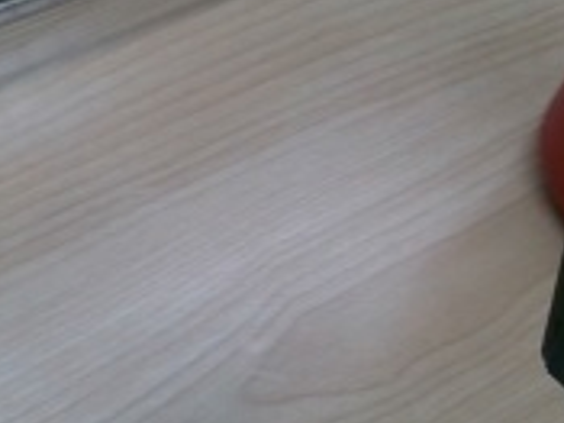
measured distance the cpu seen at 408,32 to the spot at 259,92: cpu not found
